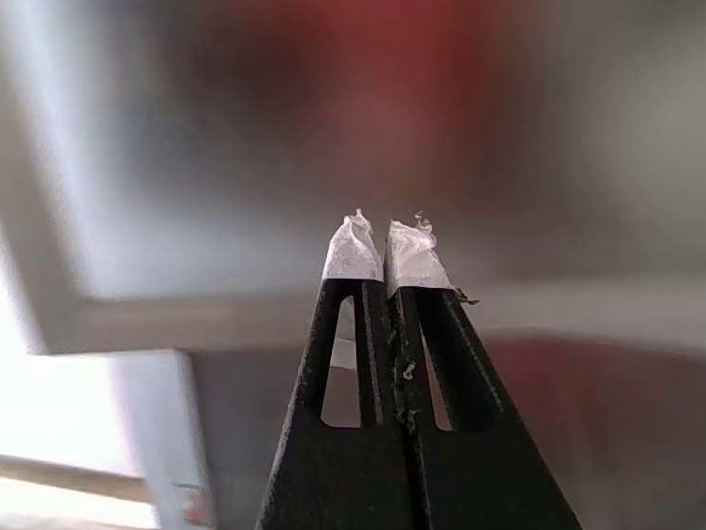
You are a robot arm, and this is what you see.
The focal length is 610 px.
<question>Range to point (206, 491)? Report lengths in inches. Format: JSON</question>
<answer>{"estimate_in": 26.1}</answer>
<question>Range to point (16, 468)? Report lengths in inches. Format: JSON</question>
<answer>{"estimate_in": 43.1}</answer>
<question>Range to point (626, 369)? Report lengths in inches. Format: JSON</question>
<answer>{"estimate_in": 18.7}</answer>
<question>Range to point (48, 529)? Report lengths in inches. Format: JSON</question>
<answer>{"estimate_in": 46.2}</answer>
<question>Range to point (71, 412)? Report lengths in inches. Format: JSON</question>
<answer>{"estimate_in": 38.5}</answer>
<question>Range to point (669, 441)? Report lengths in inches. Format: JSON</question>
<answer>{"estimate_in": 20.5}</answer>
